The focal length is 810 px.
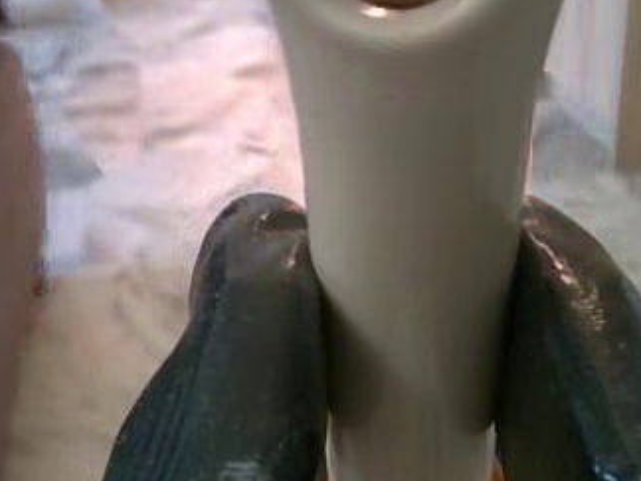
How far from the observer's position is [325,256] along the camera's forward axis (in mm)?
78

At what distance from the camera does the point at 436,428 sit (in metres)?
0.087

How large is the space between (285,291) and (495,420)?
0.098 ft

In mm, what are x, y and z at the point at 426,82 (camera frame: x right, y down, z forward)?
(8, -12, 61)

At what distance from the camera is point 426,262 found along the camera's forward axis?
2.85 inches

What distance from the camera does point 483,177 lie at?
0.069 m

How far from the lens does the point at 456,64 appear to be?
6.1 cm

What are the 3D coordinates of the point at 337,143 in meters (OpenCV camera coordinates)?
(0.001, -0.008, 0.069)

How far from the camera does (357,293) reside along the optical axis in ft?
0.253

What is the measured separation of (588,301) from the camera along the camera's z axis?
74 mm

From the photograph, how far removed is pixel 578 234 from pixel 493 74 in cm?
3.0

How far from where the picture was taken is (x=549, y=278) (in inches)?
3.05

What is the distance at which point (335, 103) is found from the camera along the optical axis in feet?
0.216

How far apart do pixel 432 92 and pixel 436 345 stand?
2.7 centimetres

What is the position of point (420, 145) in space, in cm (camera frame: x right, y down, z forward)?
(0.8, -0.8, 6.5)

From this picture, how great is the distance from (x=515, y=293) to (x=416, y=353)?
0.012 metres
